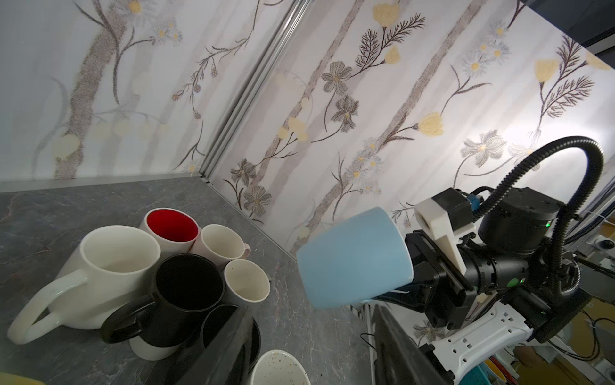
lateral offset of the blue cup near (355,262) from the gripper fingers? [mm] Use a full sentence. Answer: Measured sideways from the fingers, the position of the blue cup near (355,262) is 41 mm right.
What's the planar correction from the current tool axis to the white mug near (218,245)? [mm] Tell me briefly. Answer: Move the gripper 174 mm left and 176 mm down.
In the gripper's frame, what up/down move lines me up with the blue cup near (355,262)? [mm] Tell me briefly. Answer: Shift 60 mm down.
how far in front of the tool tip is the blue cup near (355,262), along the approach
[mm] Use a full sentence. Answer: In the gripper's forward direction, the gap from the tips to the blue cup near (355,262) measures 91 mm.
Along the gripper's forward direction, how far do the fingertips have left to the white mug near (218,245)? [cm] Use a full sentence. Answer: Moving straight along its axis, the tool tip reaches the level of the white mug near (218,245) after 25.3 cm.
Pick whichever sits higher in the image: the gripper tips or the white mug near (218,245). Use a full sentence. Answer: In the image, the white mug near (218,245) appears higher than the gripper tips.
